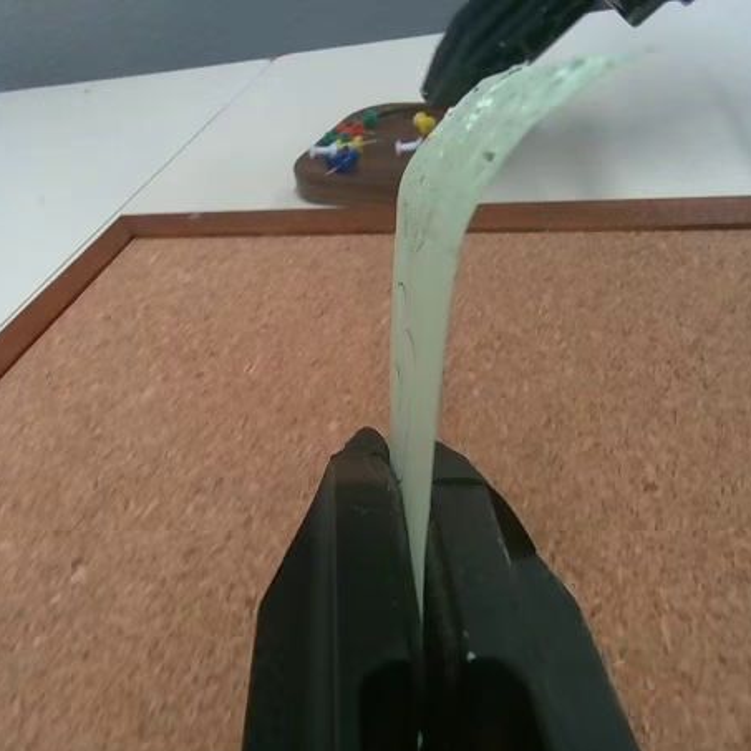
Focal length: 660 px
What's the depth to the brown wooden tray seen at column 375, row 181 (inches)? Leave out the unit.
11.3
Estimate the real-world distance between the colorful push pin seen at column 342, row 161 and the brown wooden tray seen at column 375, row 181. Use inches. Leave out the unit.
1.0
